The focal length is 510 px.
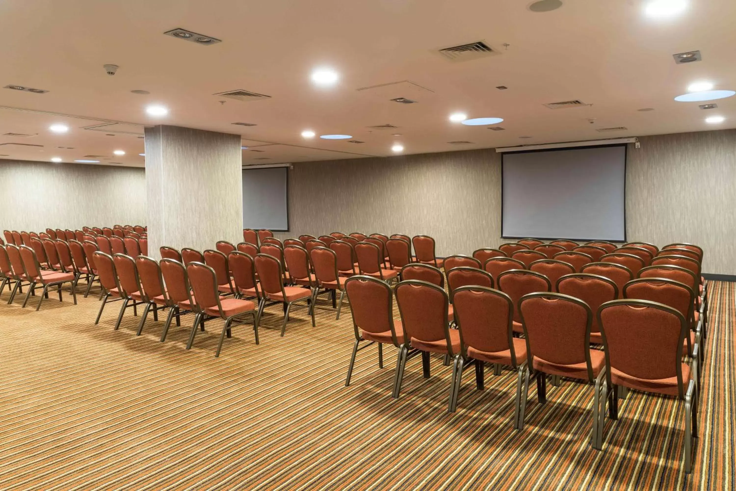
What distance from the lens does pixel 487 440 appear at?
3.58 m

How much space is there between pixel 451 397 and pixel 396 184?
13.1 meters

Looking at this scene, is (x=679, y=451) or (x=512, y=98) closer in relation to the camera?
(x=679, y=451)

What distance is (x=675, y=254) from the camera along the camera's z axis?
6.81 metres

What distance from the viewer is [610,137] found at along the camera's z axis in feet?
40.2

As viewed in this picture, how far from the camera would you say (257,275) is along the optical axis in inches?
296

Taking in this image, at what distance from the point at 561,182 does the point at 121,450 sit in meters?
12.5

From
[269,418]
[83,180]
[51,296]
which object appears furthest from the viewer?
[83,180]

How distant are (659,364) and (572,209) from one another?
10.9 m

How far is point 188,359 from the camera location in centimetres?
553

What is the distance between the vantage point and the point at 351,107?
310 inches

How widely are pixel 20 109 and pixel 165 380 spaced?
5.82 meters

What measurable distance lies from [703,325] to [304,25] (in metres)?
5.11

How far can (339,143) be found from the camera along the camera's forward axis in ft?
42.2

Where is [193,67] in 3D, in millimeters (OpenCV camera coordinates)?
(-1905, -1940, 5520)

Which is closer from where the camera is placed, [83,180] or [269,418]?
[269,418]

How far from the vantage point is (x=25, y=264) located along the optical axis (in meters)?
8.30

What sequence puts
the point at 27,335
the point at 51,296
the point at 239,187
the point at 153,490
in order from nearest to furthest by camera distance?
the point at 153,490, the point at 27,335, the point at 51,296, the point at 239,187

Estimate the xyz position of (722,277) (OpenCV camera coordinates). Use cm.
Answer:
(808, 74, 1152)

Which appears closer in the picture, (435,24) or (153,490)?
(153,490)

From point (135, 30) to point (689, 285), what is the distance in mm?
5708

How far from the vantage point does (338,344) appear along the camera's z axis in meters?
6.09

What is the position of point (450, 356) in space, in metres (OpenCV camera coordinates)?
(0.67, 0.90, 4.11)
